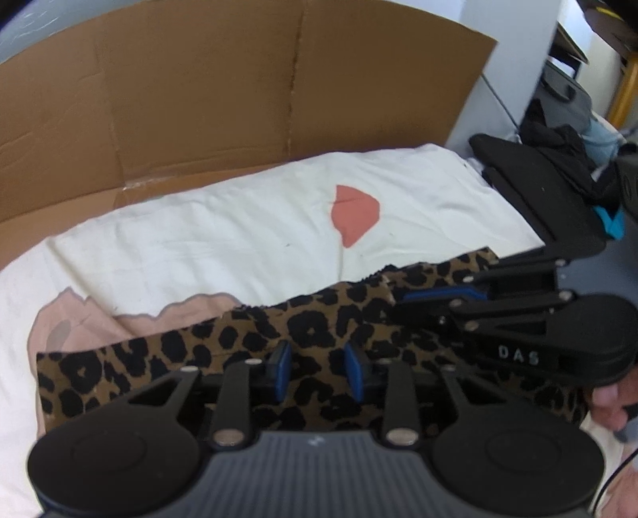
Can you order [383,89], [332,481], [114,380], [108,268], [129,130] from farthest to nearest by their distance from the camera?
1. [383,89]
2. [129,130]
3. [108,268]
4. [114,380]
5. [332,481]

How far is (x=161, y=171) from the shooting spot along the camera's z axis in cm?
30.5

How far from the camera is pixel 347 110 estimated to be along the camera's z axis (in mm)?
321

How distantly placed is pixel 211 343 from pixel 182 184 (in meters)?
0.231

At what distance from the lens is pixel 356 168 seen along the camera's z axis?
12.44 inches

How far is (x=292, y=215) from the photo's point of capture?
262 mm

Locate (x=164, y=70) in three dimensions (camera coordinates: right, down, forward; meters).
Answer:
(-0.156, -0.212, 0.216)

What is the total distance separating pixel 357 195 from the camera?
0.290m

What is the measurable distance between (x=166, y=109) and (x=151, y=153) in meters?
0.058

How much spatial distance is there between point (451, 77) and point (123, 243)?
0.429 metres

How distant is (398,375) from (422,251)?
18.8 centimetres

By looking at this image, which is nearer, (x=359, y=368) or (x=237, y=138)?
(x=359, y=368)

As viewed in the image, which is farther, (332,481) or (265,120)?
(265,120)

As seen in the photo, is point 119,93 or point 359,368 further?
point 119,93

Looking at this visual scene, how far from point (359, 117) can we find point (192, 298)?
296mm

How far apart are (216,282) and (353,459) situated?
0.580 feet

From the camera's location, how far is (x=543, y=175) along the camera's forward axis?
349 mm

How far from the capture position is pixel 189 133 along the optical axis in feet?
0.931

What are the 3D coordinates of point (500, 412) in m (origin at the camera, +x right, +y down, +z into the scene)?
(0.048, 0.036, 0.060)

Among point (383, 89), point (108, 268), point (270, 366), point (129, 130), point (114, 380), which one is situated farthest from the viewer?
point (383, 89)

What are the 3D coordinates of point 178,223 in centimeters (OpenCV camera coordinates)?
(-12.1, -4.7, 23.7)

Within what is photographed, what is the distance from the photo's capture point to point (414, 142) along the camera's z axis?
1.266 feet

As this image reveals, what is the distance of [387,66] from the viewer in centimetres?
28.4
